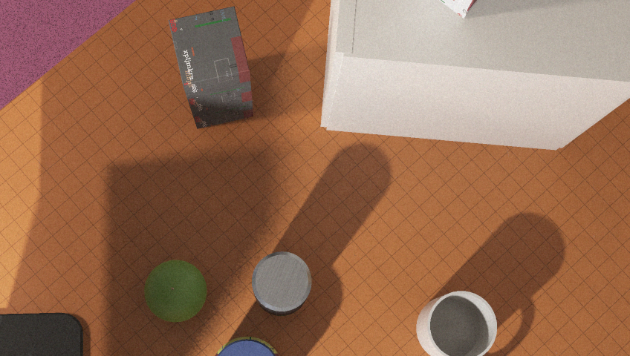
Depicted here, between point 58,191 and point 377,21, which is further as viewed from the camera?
point 58,191

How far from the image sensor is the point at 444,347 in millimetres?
1237

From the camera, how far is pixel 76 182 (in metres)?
1.259

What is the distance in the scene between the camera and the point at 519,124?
117.9cm

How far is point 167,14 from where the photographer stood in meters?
1.301

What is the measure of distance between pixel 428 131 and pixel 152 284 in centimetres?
37.6

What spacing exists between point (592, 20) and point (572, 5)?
2.4cm

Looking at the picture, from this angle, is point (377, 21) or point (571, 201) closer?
point (377, 21)

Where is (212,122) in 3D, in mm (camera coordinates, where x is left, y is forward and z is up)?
(126, 1263, 68)

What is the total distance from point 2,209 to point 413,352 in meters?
0.528

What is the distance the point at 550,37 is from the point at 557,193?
34.1 centimetres

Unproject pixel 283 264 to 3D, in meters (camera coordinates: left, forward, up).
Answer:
(0.035, 1.129, -0.095)

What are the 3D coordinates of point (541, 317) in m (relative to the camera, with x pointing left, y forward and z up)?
(-0.276, 1.252, -0.170)

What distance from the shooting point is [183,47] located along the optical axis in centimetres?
108.1

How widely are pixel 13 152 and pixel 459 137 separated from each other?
1.803 ft

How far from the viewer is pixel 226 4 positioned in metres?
1.307

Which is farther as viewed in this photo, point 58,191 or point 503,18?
point 58,191

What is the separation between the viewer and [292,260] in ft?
3.708

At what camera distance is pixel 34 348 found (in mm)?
1212

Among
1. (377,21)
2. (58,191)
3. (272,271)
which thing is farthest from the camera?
(58,191)

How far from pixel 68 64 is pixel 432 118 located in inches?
18.16

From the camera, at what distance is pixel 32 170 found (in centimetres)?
125.9

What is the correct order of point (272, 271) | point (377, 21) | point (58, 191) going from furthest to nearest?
point (58, 191) → point (272, 271) → point (377, 21)
